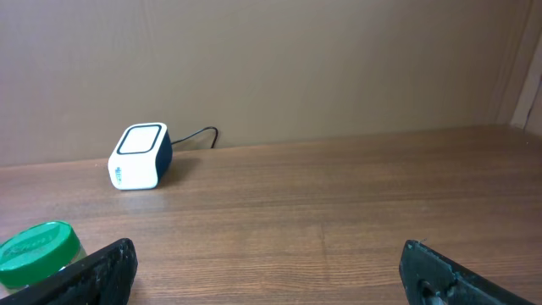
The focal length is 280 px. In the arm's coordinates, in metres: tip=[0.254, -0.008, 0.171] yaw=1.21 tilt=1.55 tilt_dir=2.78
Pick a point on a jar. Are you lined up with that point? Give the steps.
Jar: pixel (38, 252)
Where the gripper would land, going straight down: below the image
Error right in the image ≈ -0.221 m
Error up in the image ≈ 0.113 m
Image right, in the arm's axes = (cos(yaw), sin(yaw)) = (cos(1.21), sin(1.21)) = (0.353, 0.936)
Image up, in the arm's axes = (-sin(yaw), cos(yaw)) = (-0.936, 0.353)
Move = error right * image right + error up * image up = -0.221 * (0.353, 0.936) + 0.113 * (-0.936, 0.353) = (-0.184, -0.167) m
Goal = tip + move = (0.254, -0.008) + (-0.184, -0.167) = (0.070, -0.175) m
Length of the move = sqrt((-0.184)^2 + (-0.167)^2) = 0.248 m
Lined up (within 0.02 m)? 0.248 >= 0.02, so no
